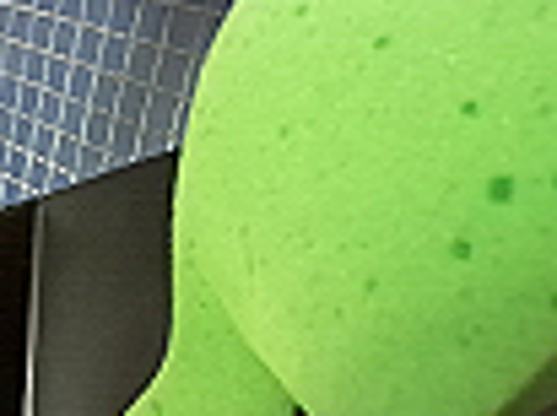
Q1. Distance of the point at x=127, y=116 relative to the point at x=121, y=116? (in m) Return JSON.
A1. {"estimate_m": 0.010}

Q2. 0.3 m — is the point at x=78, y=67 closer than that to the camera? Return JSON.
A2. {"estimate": false}

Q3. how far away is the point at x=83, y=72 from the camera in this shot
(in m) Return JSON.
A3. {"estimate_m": 0.635}

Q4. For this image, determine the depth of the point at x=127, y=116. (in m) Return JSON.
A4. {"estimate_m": 0.605}

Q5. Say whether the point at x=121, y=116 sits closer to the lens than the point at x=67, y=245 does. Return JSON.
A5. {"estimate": false}

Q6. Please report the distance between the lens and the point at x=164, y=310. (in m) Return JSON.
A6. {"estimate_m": 0.294}

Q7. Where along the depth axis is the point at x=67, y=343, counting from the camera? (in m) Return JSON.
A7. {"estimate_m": 0.334}

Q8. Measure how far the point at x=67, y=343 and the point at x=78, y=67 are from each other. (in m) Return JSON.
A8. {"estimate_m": 0.441}

